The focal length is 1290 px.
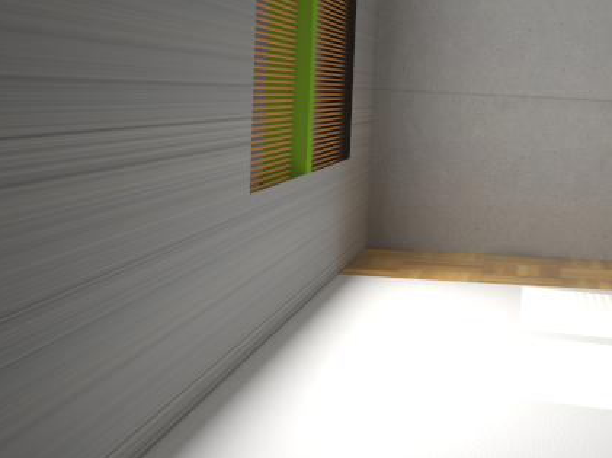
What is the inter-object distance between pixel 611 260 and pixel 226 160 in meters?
4.66

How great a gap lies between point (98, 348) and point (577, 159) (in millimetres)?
5803

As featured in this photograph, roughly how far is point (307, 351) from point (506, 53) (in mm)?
3906

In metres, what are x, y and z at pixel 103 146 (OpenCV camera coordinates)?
(-0.50, -0.21, 3.32)

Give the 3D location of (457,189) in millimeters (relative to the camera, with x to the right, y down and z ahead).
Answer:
(1038, -270, 8779)

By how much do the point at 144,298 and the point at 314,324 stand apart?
228 cm

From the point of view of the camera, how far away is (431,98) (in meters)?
8.74

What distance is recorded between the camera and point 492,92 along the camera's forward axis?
8671mm

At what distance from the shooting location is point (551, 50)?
857 cm

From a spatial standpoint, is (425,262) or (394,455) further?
(425,262)

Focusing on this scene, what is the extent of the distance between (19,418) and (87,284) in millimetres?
478

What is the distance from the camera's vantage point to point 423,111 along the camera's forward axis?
345 inches

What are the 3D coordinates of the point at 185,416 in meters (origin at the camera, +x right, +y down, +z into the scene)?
(-0.39, 0.61, 4.28)

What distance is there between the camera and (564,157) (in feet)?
28.3

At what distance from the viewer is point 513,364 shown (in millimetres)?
5226

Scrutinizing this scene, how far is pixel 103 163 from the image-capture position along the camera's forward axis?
333 centimetres

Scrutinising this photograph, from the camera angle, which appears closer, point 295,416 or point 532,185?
point 295,416

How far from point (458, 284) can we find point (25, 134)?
188 inches

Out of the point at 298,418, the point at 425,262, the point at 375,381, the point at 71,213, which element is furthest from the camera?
the point at 425,262

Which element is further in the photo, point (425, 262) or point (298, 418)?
point (425, 262)

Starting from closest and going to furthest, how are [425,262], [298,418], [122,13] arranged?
[122,13], [298,418], [425,262]

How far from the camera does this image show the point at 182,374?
421 cm

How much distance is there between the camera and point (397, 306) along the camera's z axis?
6.55 metres
